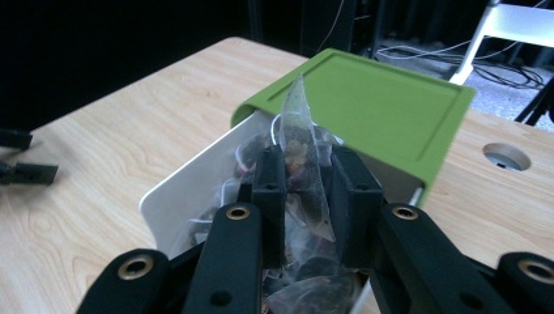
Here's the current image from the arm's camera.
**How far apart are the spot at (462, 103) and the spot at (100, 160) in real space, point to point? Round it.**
Approximately 40 cm

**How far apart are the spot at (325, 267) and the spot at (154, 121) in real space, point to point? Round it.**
Approximately 35 cm

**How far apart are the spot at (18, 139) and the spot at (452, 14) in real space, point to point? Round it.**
Approximately 216 cm

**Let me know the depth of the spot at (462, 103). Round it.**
Approximately 21 cm

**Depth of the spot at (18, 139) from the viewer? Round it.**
Approximately 37 cm

